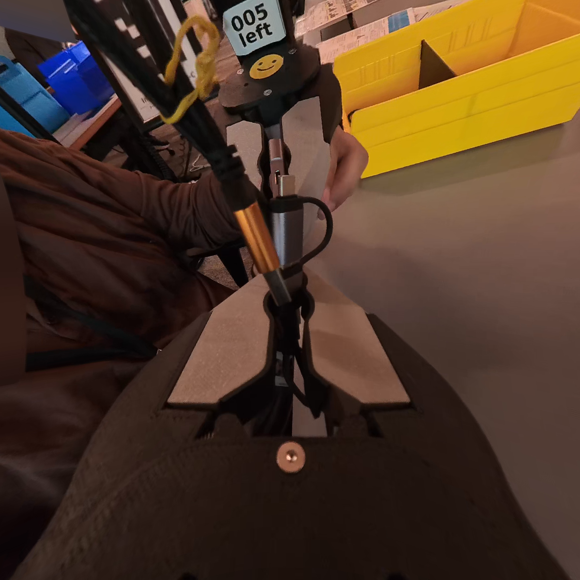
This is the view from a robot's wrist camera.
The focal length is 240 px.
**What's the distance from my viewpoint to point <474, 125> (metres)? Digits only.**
0.312

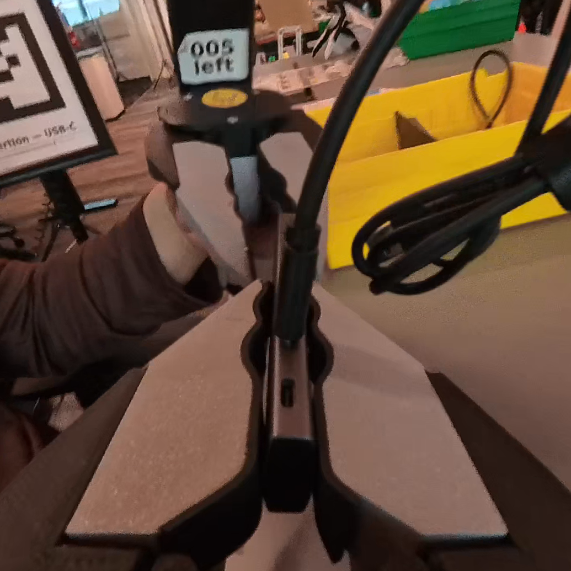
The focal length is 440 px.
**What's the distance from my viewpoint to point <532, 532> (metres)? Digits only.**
0.061

